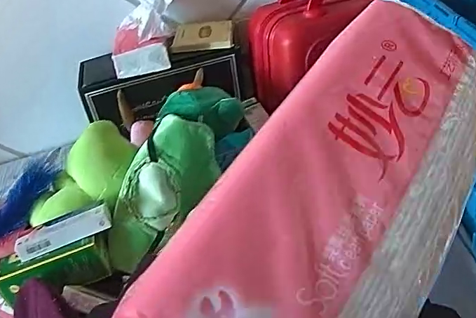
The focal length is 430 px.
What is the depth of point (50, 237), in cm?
47.9
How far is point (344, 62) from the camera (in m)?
0.097
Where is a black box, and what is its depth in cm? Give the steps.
Location: (97, 83)
Opposite edges: (80, 96), (240, 66)
Size in the image = √((240 − 80)² + (96 − 66)²) = 163 px
Real size ≈ 27.2 cm
Distance = focal length × real size ÷ size in the image = 430 × 27.2 ÷ 163 = 71.8 cm
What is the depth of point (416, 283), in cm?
8.1
